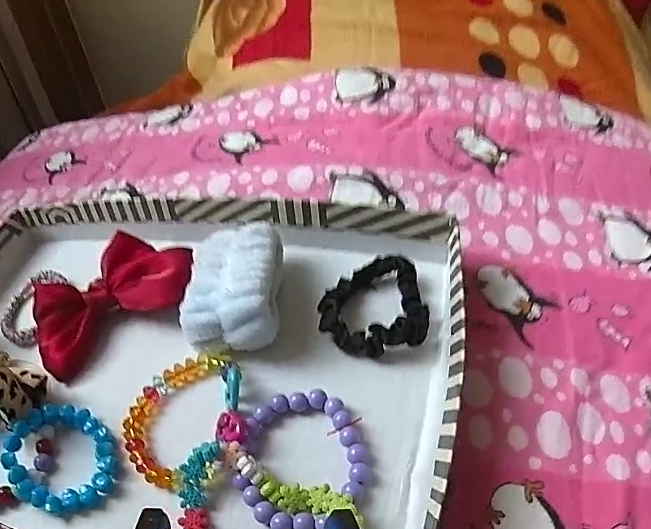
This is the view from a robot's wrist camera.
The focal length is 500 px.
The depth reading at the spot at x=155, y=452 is 8.5 in.
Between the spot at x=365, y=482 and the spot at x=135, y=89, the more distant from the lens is the spot at x=135, y=89.
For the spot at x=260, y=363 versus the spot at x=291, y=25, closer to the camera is the spot at x=260, y=363.
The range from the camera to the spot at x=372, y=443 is 8.5 in.
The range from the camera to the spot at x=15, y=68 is 24.7 in.
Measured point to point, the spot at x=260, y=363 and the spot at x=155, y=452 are 2.8 in apart.
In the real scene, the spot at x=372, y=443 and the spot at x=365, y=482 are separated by 0.9 in, point to point.
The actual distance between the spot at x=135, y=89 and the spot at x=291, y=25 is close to 16.5 in.
